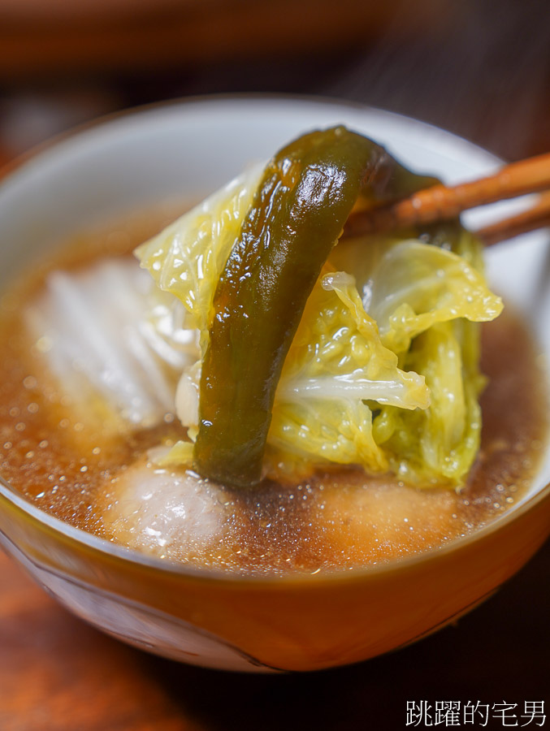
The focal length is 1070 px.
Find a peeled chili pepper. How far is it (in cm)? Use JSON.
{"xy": [279, 285], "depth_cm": 17.6}
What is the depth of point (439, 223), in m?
0.209
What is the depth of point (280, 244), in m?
0.177
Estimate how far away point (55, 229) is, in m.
0.254
